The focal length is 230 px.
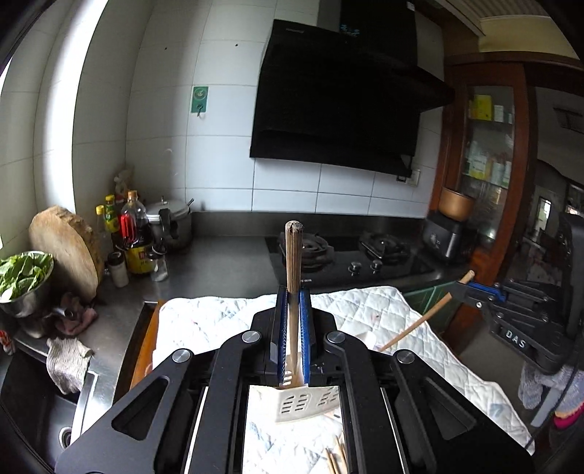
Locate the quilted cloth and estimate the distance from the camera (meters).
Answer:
[219,317], 0.523 meters

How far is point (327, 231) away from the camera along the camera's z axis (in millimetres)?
1194

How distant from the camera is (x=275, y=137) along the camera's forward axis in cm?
90.3

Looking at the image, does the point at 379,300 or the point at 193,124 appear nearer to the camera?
the point at 379,300

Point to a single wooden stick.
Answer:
(421, 320)

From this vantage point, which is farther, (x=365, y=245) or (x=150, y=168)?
(x=365, y=245)

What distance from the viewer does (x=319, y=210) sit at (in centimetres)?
116.9

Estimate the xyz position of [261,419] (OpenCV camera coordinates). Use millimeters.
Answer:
(-57, 318, 291)

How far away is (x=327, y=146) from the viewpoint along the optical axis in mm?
978

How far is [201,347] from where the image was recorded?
42.6 cm

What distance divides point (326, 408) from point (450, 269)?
3.263 ft

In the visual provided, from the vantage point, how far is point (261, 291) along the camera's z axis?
0.691m

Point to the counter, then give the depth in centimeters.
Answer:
(226, 263), 82.6 centimeters

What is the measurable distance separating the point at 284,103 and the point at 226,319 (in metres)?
0.842

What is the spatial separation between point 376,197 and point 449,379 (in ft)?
3.410

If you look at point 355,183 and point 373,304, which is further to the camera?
point 355,183

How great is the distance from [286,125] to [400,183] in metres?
0.769

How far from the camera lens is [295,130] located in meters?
0.902

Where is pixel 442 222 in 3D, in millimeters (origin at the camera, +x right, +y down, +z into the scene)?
(773, -70, 995)

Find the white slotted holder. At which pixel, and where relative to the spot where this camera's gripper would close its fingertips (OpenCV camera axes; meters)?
[299,403], offset (0.008, 0.214, 0.136)

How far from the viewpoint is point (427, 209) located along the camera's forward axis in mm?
1365
